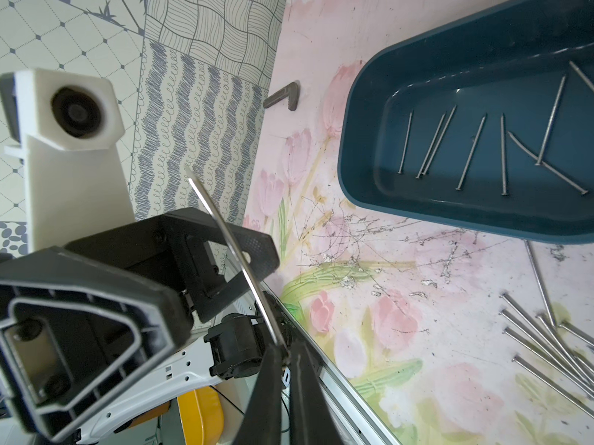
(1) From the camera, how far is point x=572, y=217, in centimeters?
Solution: 21.3 centimeters
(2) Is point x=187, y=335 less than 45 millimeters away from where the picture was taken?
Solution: nope
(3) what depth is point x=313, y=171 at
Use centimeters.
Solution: 45.2 centimeters
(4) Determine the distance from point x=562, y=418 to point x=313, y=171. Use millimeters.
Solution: 380 millimeters
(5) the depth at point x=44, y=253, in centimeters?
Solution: 9.3 centimeters
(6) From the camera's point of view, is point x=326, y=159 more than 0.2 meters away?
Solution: yep
